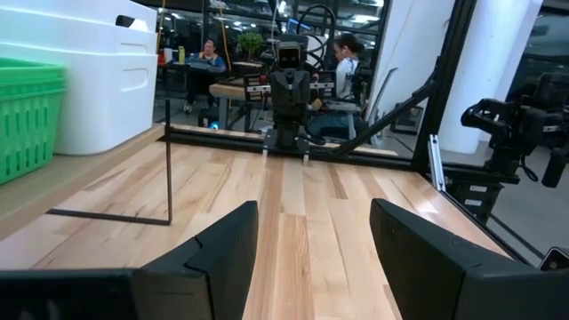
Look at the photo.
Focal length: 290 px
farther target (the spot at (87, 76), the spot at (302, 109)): spot at (302, 109)
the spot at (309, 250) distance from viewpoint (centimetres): 40
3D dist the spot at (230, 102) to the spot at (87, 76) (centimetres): 211
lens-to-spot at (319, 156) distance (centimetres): 77
